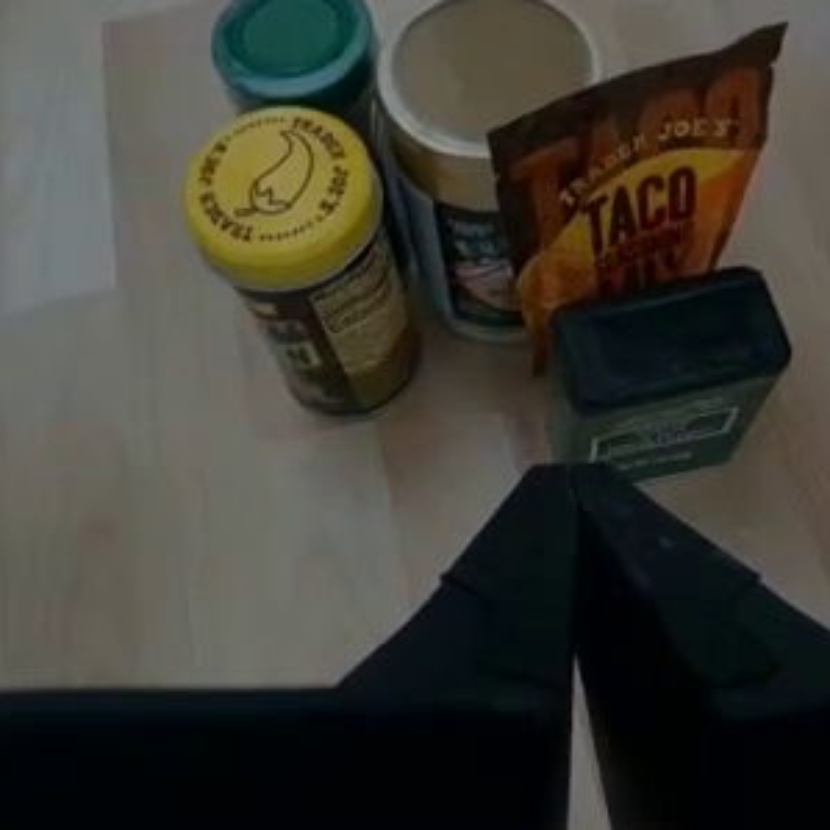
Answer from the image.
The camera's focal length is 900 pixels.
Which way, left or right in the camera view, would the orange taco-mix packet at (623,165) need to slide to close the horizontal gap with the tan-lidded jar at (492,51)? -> left
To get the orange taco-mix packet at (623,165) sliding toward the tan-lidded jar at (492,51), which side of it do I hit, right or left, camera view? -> right
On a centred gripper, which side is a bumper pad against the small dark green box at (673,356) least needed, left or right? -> left
